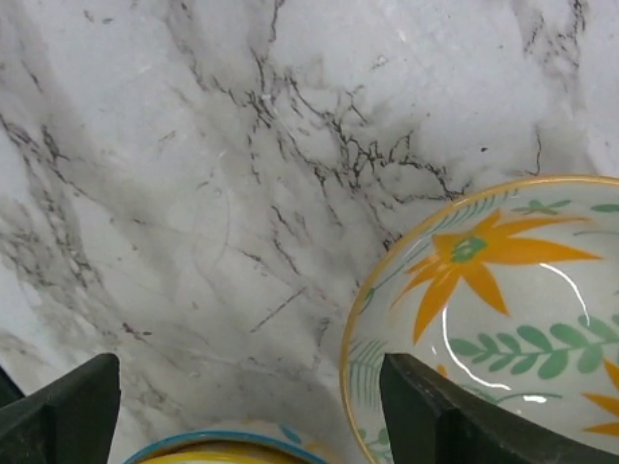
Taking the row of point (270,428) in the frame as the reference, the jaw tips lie above it.
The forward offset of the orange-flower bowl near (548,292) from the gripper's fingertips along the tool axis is 3.8 centimeters.
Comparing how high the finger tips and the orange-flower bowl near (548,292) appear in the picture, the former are lower.
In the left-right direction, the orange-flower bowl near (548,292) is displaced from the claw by 10.5 centimeters right.
